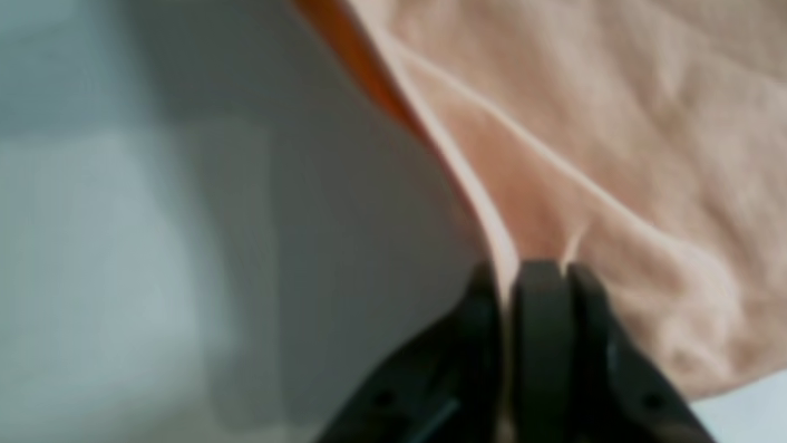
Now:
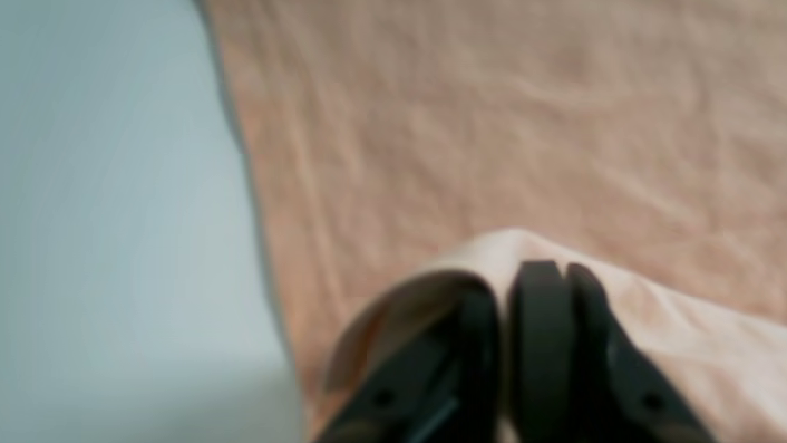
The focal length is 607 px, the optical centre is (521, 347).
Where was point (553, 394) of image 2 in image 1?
on the gripper
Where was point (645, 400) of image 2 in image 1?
on the gripper
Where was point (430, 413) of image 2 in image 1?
on the gripper
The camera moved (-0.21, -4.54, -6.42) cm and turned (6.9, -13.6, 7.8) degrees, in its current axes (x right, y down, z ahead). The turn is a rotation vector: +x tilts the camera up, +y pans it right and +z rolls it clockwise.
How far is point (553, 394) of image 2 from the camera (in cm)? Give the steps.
Same point in image 1: it moves with the camera, so can't triangulate
Depth ≈ 9.2 cm
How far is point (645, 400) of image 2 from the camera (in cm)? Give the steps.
Same point in image 1: it moves with the camera, so can't triangulate
Depth ≈ 8.7 cm
